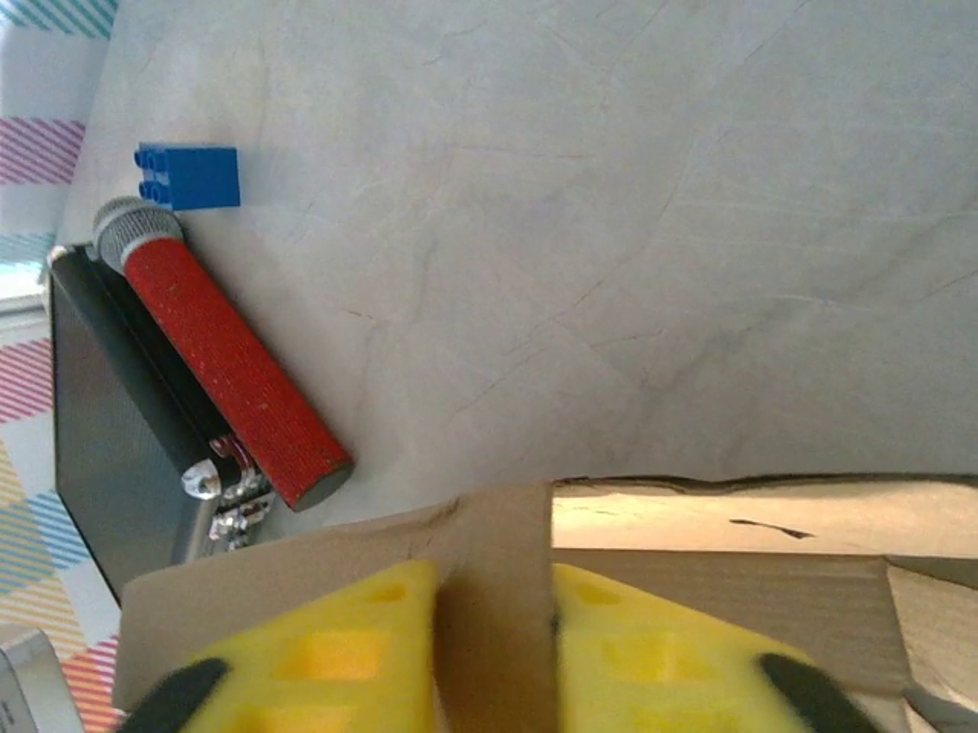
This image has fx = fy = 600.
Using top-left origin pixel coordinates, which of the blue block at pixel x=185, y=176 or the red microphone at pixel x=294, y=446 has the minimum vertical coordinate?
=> the blue block
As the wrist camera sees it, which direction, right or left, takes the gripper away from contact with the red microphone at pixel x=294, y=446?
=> right
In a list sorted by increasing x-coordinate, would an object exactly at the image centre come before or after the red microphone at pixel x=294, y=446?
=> after
